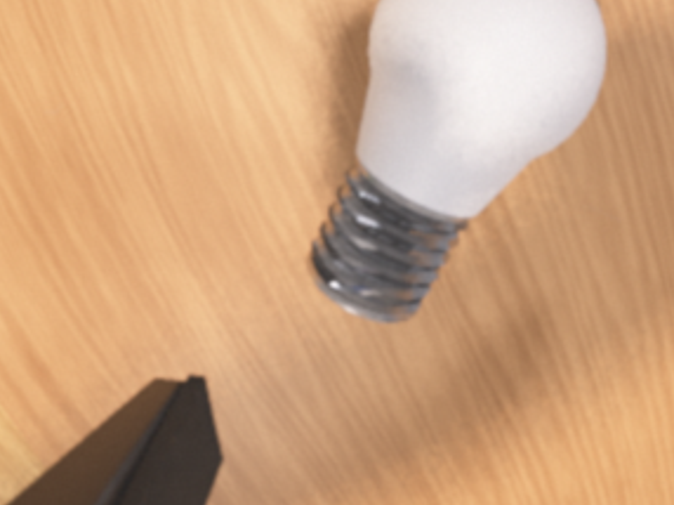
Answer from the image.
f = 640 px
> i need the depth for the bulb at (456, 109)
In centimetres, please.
9.4
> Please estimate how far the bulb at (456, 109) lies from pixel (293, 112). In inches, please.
2.1
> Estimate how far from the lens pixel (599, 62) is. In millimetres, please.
95
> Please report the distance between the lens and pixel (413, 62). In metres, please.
0.094
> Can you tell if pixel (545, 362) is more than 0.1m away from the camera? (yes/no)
Yes
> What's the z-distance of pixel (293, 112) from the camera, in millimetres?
139
